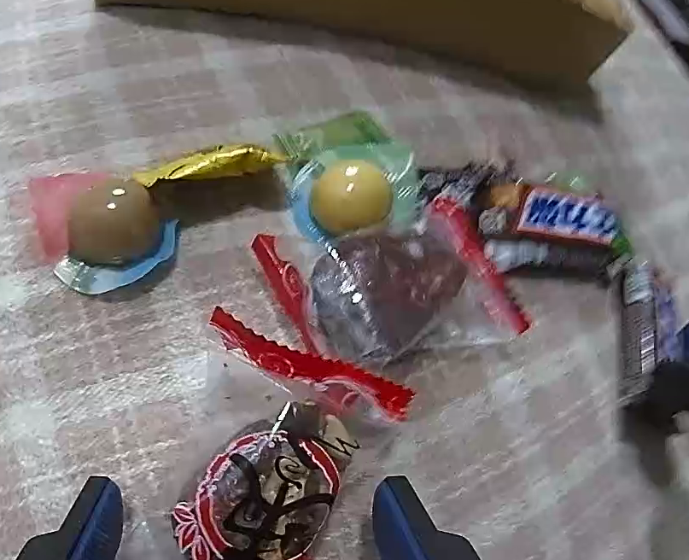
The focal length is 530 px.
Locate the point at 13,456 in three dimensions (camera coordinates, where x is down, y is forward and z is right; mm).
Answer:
(44, 111, -85)

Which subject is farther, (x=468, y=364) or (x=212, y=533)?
(x=468, y=364)

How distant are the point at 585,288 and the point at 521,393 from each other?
0.214ft

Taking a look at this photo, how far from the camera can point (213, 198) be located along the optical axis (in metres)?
0.164

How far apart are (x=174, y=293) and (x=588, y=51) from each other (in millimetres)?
231

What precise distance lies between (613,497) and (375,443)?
0.108 m

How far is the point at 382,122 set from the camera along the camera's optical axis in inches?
8.09

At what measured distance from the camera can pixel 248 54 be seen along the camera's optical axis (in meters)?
0.197

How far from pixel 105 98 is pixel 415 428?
6.01 inches

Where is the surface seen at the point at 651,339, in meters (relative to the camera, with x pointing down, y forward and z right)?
(0.019, 0.187, 0.127)

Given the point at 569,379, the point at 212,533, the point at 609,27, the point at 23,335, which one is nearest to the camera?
the point at 212,533

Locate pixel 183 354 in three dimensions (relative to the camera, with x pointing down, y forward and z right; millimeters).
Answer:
(20, 140, -45)

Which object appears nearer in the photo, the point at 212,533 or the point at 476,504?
the point at 212,533

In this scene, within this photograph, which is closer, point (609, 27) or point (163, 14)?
point (163, 14)

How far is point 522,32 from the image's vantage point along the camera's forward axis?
0.721ft

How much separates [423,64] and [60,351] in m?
0.198

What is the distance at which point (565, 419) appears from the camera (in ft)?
0.587

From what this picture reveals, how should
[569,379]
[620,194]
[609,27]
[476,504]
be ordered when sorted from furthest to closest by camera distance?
[620,194], [609,27], [569,379], [476,504]

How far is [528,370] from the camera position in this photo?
18.1cm

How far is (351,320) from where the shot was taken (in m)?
0.137

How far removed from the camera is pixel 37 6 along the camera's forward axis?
0.173m

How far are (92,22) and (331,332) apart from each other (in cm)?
15.8

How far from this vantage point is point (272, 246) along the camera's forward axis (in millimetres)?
154
